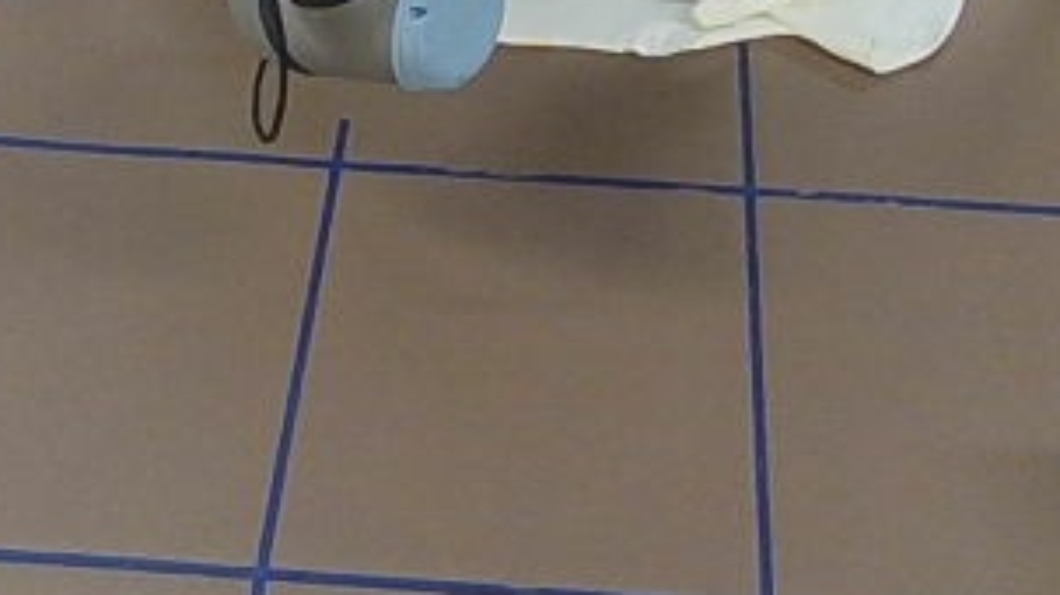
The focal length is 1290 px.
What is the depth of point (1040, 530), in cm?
103.9
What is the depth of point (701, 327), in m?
1.148
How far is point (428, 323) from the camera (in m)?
1.150
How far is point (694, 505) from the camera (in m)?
1.053
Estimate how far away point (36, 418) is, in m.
1.093
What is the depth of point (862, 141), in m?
1.272
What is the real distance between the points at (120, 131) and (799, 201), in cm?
66.4
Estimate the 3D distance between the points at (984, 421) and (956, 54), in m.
0.422
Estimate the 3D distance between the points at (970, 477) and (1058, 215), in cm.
29.9
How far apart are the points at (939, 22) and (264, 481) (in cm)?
83.1
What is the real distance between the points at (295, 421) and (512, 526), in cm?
20.6
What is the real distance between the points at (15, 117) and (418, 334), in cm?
47.2
